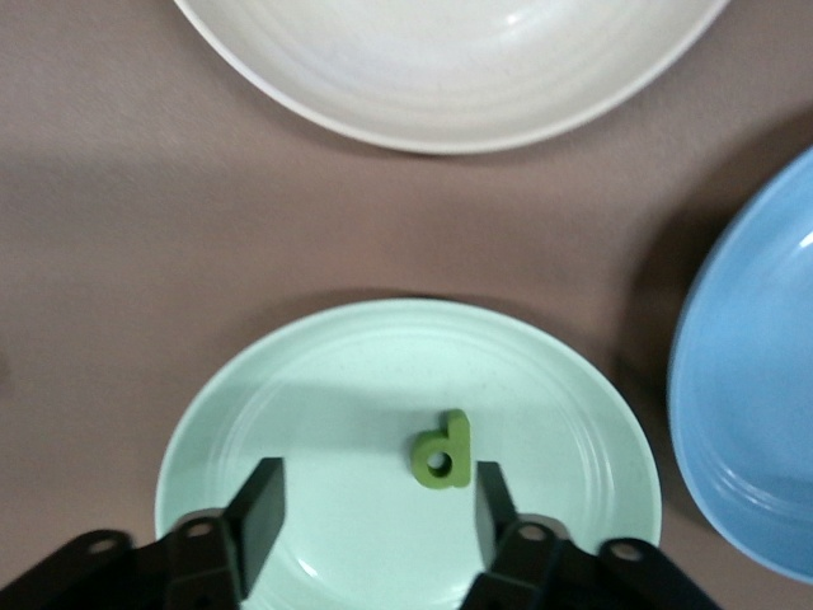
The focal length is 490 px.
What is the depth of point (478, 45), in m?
0.164
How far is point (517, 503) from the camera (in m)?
0.208
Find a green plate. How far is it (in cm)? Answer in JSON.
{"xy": [334, 394], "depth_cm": 19.6}
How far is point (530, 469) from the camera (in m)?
0.204
